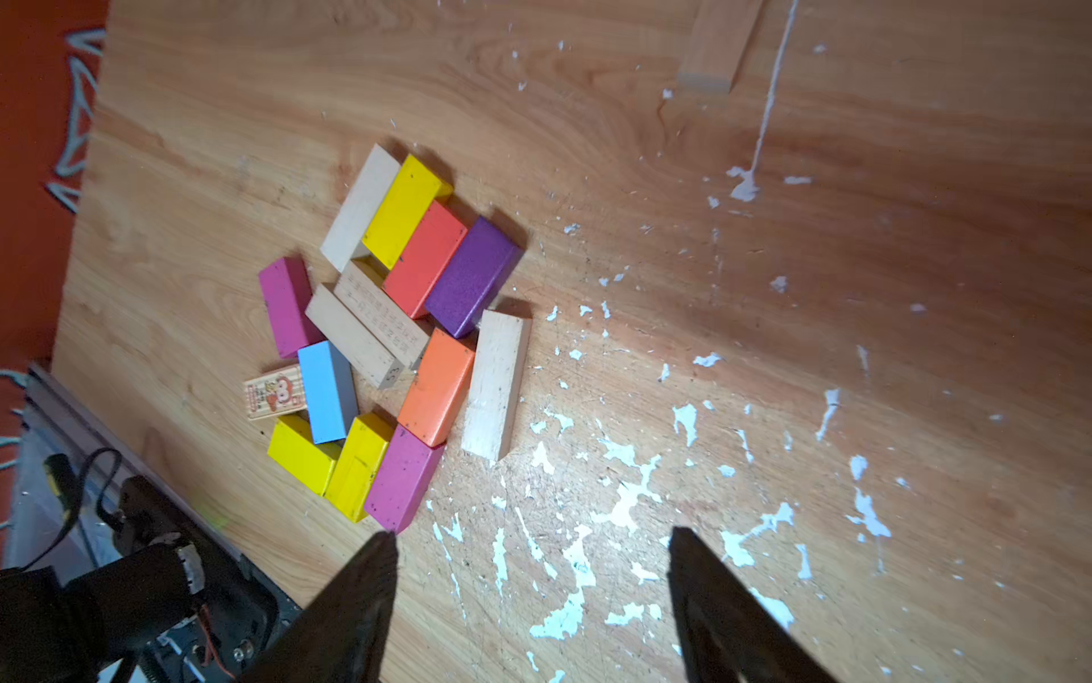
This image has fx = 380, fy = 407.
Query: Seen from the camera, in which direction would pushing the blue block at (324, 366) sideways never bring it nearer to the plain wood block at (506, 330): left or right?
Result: Left.
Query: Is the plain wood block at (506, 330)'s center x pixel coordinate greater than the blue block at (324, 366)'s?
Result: Yes.
